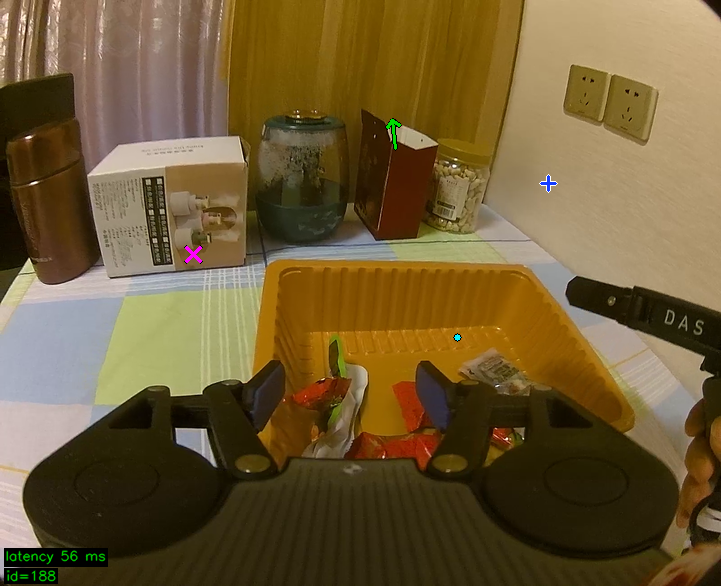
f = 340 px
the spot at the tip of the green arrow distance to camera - 20.2 inches
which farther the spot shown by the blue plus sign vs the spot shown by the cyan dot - the spot shown by the blue plus sign
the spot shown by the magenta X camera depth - 14.5 inches
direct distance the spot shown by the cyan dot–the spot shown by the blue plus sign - 15.0 inches
